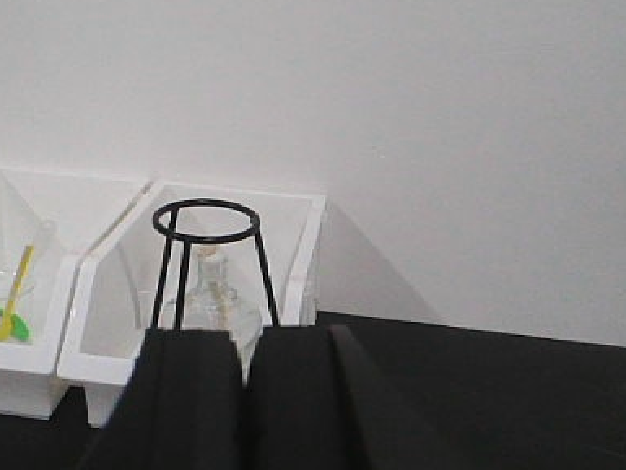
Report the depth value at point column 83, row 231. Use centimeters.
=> 72.4
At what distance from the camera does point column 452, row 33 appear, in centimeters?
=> 65.3
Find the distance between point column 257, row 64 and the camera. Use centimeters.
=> 67.5
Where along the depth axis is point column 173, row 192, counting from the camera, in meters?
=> 0.703
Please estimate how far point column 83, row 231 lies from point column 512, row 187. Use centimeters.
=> 38.0
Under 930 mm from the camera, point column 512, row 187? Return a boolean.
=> True
